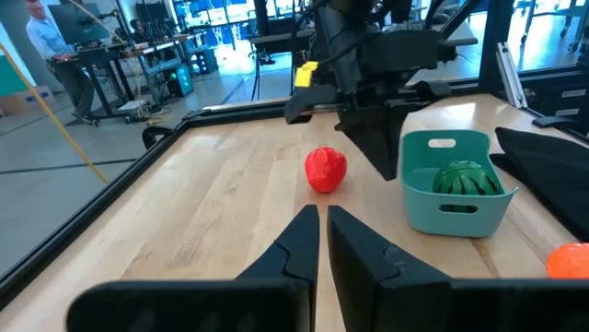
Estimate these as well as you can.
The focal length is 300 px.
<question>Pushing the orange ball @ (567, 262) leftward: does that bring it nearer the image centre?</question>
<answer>Yes.</answer>
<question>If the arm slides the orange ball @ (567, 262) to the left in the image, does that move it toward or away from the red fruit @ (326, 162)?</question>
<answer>Toward.</answer>
